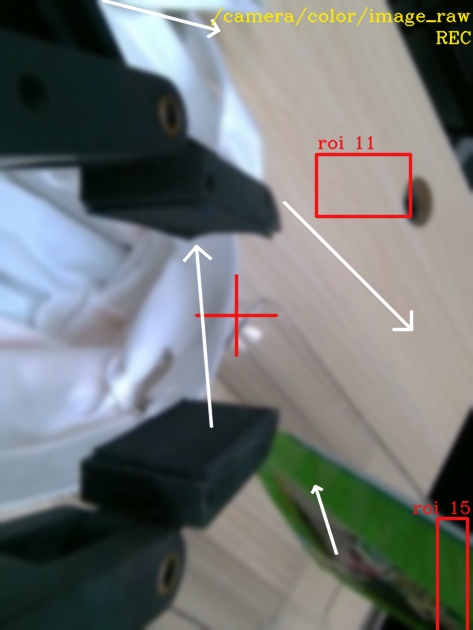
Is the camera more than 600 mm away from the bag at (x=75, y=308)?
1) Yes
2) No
2) No
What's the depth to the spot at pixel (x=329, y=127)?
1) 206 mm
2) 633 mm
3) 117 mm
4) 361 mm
4) 361 mm
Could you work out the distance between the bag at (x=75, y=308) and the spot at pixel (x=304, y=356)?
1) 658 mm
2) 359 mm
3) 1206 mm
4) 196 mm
4) 196 mm
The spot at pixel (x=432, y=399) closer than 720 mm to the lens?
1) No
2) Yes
2) Yes
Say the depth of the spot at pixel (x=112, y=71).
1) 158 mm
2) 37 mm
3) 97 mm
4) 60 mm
4) 60 mm
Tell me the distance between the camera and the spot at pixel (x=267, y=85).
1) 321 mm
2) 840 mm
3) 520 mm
1) 321 mm
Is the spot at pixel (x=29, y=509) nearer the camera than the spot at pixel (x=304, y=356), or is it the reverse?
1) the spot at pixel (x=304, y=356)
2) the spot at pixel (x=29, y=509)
2) the spot at pixel (x=29, y=509)
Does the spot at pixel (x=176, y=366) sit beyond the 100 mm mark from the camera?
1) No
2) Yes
2) Yes
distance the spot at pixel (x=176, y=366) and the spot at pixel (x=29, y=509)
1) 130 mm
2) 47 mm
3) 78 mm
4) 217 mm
1) 130 mm
